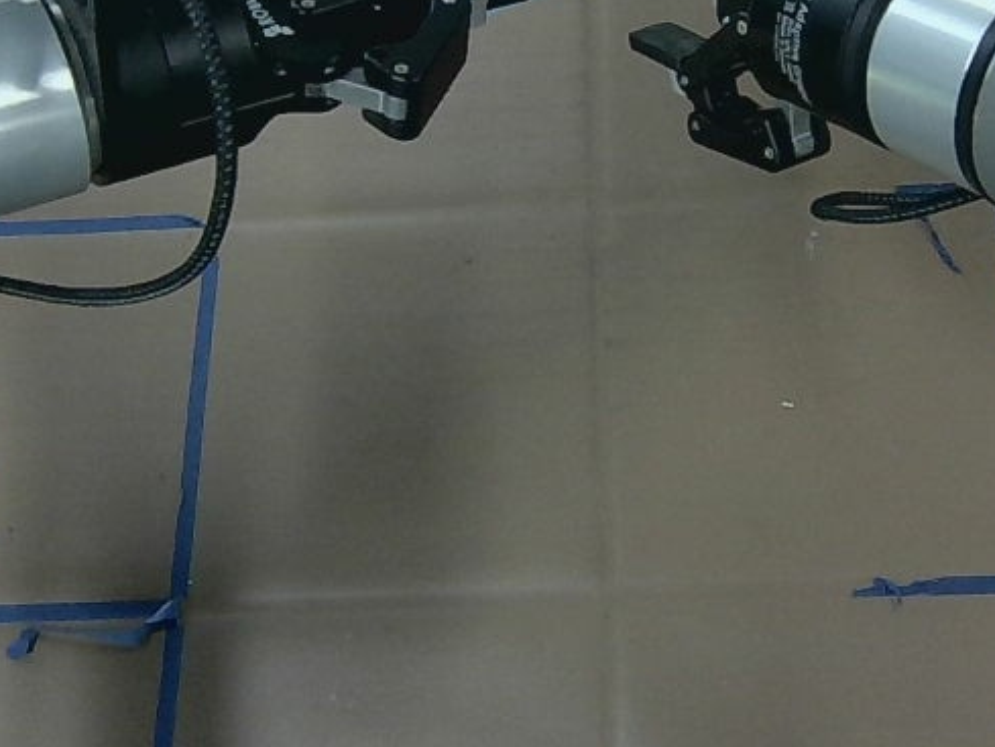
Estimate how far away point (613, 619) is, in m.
0.778
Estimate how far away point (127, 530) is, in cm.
81.5
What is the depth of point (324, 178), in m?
0.904
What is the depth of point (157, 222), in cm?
89.6
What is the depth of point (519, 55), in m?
0.934
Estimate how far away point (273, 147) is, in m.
0.913
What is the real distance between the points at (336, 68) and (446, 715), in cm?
42.5
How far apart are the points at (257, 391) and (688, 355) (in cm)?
25.7
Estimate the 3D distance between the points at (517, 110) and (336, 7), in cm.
41.9
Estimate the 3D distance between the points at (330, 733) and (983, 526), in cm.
37.6
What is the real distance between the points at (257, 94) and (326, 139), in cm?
43.7
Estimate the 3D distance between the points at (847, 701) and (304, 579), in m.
0.305
